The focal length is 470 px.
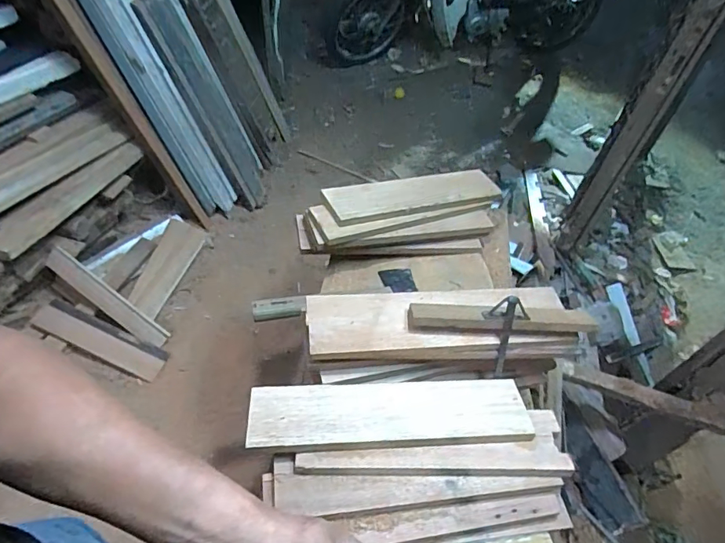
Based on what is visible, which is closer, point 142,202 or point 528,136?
point 142,202

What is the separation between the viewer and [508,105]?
271.8 centimetres

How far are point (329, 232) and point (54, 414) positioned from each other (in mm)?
699

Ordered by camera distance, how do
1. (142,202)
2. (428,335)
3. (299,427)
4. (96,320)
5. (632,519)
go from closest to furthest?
(299,427)
(428,335)
(632,519)
(96,320)
(142,202)

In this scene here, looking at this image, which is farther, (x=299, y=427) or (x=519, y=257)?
(x=519, y=257)

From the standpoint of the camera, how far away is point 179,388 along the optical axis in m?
1.541

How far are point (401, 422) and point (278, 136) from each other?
1.867 m

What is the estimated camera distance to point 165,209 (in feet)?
6.387

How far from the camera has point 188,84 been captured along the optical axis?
5.622 feet

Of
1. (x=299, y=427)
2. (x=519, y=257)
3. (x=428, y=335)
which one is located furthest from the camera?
(x=519, y=257)

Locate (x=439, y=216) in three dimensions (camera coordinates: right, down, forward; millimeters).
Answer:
(177, -126, 1094)

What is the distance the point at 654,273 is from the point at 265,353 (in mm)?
1662

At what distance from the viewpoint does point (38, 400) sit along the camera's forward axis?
1.085 feet

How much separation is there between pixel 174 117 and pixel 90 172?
0.345 metres

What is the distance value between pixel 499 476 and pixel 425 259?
1.718ft

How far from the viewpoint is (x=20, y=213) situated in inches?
55.20

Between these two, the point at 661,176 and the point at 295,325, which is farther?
the point at 661,176

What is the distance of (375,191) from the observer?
105.7 cm

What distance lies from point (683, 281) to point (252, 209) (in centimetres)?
189.6

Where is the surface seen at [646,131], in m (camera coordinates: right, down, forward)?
(0.839, -0.413, 1.398)

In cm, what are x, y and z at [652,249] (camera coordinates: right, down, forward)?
(131.4, -10.1, 214.7)

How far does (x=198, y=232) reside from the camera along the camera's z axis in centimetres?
191.4

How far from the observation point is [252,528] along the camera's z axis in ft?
1.144
